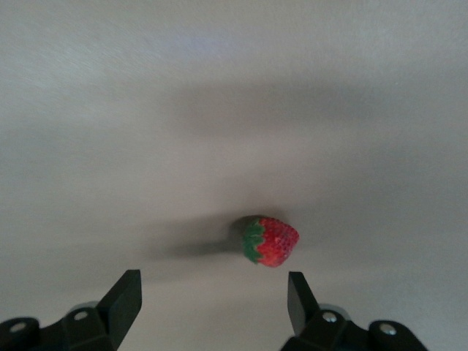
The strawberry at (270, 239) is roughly 31 mm across.
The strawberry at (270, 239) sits 174 mm from the camera.
